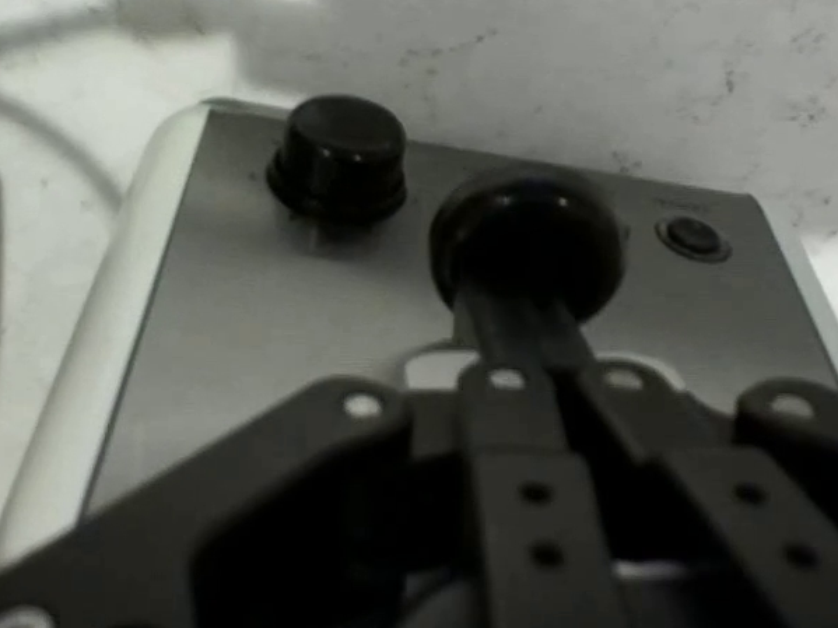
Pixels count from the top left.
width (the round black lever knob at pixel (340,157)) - 0.026 meters
